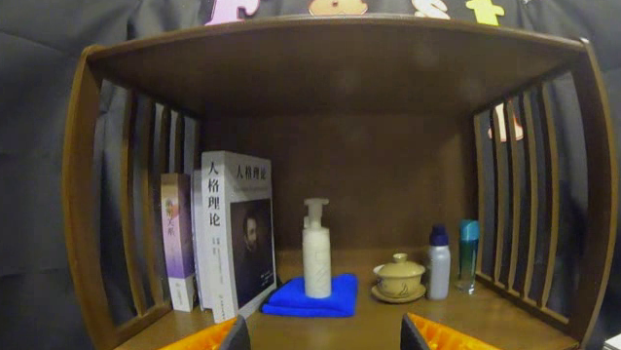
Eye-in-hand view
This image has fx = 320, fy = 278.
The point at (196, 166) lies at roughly 561 millimeters from the camera.
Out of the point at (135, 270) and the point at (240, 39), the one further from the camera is the point at (135, 270).
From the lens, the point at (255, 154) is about 602 millimeters away.
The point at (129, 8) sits 1044 millimeters from the camera.
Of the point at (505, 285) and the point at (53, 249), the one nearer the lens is the point at (505, 285).
